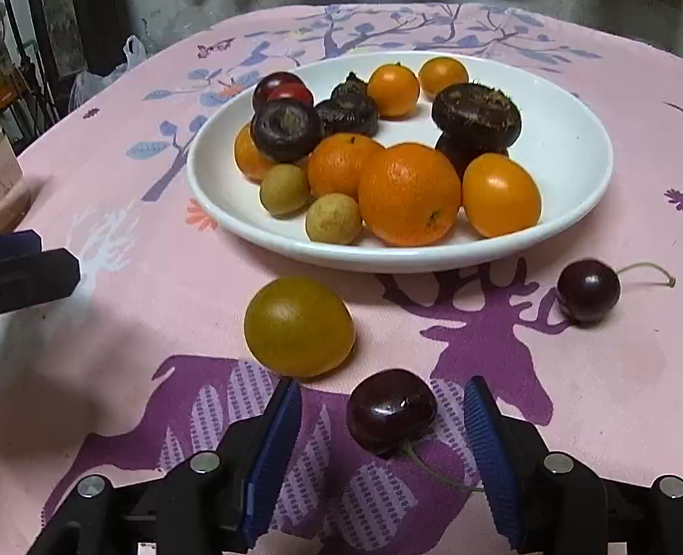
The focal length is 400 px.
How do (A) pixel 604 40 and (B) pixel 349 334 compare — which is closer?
(B) pixel 349 334

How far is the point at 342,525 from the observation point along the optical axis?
0.378 feet

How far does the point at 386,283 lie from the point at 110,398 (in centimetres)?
14.0

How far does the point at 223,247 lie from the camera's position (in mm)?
210

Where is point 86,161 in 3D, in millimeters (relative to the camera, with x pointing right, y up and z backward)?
(-251, 112, -325)

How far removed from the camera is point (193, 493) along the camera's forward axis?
0.223 feet

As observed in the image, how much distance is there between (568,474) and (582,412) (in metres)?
0.07

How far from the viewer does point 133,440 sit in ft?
0.47

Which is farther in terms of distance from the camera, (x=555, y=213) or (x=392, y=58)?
(x=392, y=58)

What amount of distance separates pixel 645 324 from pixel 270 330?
0.16 metres

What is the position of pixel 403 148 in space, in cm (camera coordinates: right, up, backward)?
(2.6, 5.5, -16.4)

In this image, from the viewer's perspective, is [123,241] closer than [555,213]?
No

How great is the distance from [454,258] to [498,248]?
17 millimetres

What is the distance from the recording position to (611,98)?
284 millimetres

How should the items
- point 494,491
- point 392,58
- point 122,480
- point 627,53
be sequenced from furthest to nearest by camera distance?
point 627,53, point 392,58, point 122,480, point 494,491

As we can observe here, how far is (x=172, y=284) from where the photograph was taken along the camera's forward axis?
19.9 centimetres

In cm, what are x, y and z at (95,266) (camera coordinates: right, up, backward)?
(-15.7, 0.7, -22.1)

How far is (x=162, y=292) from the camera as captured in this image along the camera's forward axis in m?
0.20

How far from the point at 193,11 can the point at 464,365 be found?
1.39 meters

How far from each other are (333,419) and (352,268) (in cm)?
5.8

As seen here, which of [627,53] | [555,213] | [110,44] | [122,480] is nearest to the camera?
[122,480]

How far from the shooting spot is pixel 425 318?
0.546 ft

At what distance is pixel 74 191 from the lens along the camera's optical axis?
0.29 m
